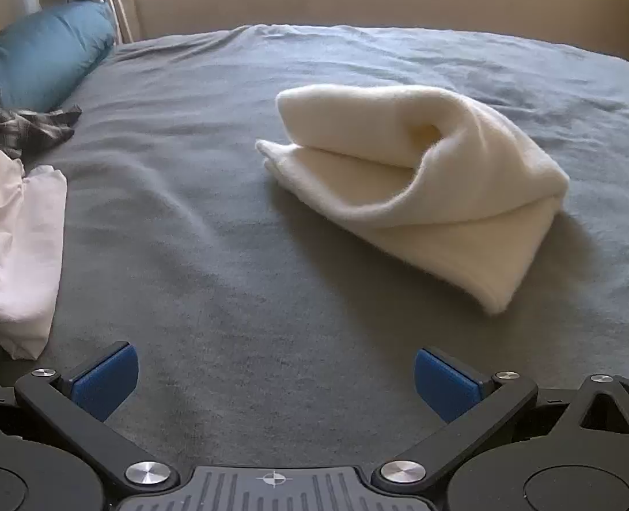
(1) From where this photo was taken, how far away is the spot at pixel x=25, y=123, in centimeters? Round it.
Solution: around 49 cm
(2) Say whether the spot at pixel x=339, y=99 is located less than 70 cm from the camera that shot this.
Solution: yes
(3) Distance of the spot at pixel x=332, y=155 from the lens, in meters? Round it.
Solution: around 0.42 m
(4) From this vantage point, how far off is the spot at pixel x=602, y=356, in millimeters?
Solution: around 300 mm
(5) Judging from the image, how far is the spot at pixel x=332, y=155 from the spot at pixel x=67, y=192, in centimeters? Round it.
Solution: around 33 cm
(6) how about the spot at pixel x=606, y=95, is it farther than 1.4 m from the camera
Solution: no
